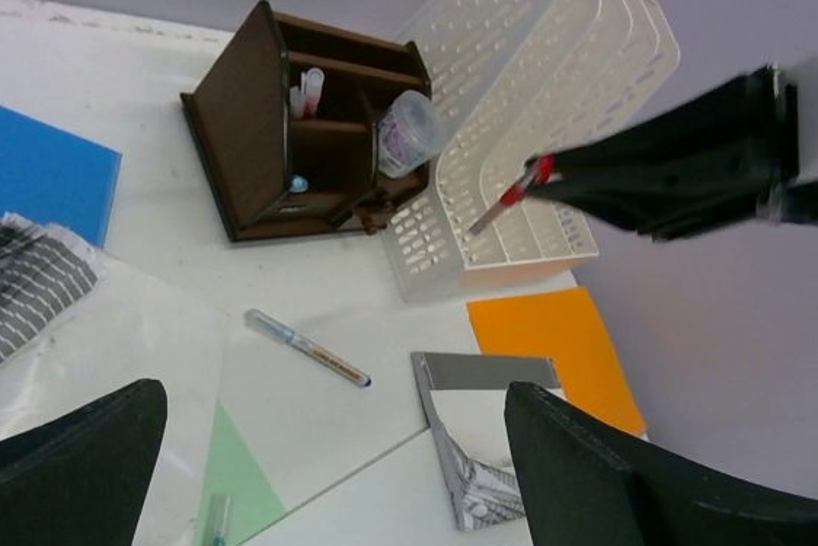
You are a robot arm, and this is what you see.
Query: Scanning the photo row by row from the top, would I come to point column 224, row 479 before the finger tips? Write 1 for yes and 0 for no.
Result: 0.
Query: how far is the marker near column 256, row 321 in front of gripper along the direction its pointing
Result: Approximately 0.23 m.
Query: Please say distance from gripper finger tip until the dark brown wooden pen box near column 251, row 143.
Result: Approximately 0.35 m.
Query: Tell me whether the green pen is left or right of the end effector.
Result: Left.
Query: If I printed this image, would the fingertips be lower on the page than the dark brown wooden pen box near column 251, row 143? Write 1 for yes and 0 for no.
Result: 1.
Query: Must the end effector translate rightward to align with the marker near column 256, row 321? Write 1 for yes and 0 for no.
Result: 0
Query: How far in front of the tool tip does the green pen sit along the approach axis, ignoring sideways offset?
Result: Approximately 0.08 m.
